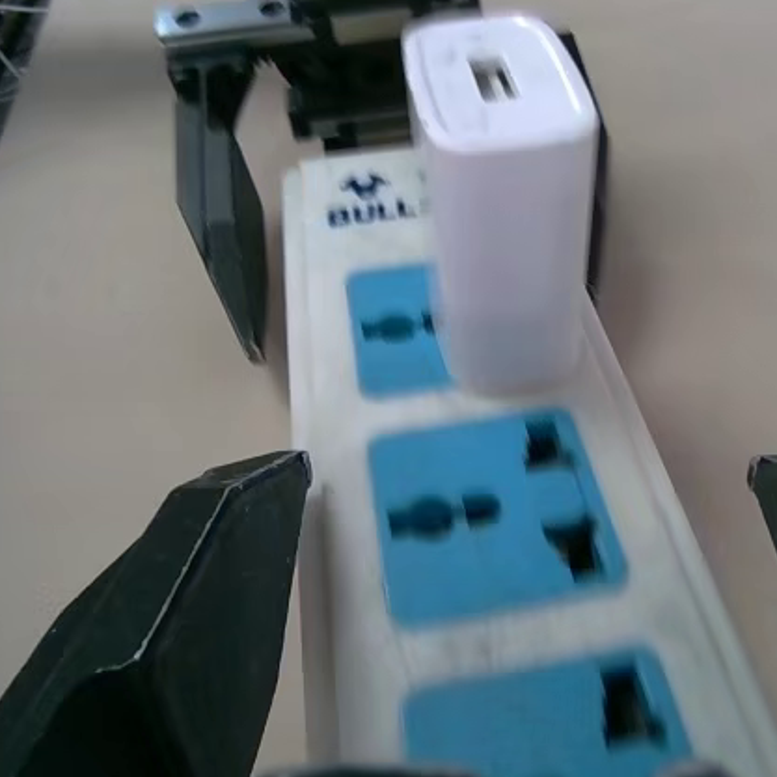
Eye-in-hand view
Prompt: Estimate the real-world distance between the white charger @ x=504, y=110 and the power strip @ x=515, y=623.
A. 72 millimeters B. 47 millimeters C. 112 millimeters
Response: A

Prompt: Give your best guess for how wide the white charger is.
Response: 24 millimeters.

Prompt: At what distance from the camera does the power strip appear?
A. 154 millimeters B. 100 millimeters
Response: B

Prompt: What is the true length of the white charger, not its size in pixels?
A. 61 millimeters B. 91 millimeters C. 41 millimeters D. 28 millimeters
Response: A

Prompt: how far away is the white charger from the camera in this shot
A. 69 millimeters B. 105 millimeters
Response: B

